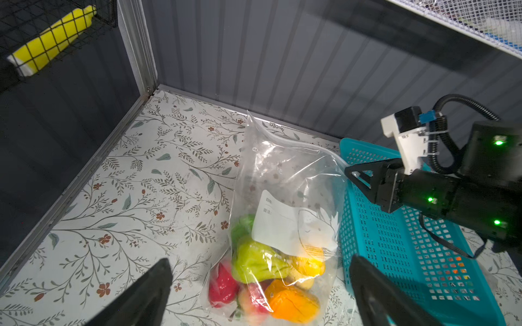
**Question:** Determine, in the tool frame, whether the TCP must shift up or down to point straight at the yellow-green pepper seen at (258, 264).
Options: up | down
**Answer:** down

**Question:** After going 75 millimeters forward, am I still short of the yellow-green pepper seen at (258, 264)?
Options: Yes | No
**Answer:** Yes

